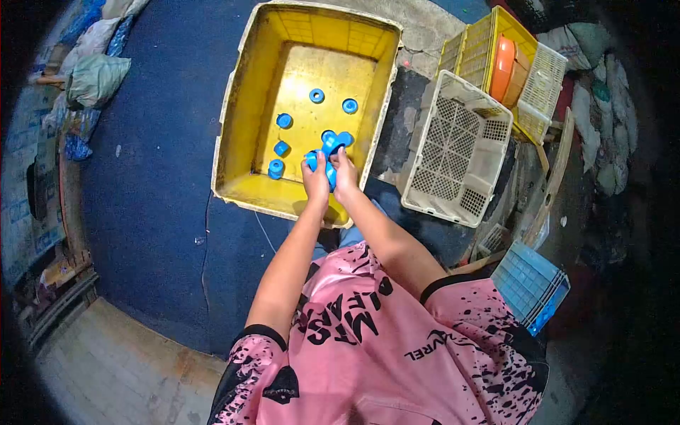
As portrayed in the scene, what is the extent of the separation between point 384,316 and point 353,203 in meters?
0.26

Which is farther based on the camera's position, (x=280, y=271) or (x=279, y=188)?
(x=279, y=188)

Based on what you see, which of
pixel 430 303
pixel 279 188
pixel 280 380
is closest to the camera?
pixel 280 380

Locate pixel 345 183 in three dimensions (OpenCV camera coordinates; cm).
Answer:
(3.0, -7.1, 49.9)

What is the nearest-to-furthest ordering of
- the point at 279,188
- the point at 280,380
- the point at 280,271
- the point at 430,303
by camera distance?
the point at 280,380, the point at 430,303, the point at 280,271, the point at 279,188

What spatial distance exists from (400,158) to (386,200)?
604 mm

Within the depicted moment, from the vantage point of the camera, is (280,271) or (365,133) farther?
(365,133)

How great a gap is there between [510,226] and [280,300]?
2.10m

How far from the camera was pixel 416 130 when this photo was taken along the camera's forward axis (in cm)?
73.1

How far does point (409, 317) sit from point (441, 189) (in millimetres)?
707

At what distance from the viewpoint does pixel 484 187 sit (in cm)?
69.0

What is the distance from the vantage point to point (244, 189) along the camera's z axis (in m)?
0.65

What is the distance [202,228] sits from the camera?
1.36m

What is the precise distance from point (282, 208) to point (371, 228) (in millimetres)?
281

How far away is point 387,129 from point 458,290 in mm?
634

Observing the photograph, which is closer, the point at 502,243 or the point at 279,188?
the point at 279,188

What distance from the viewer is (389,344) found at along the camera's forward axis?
0.21 meters

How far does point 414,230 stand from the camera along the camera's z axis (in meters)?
1.45

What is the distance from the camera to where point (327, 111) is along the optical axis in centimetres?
76.1

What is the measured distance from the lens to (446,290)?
0.29 metres

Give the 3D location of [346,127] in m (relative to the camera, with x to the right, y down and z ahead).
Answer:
(0.053, -0.329, 0.780)

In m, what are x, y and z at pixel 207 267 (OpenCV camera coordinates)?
(-1.011, 0.433, 1.507)

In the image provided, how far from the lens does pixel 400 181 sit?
2.605 feet
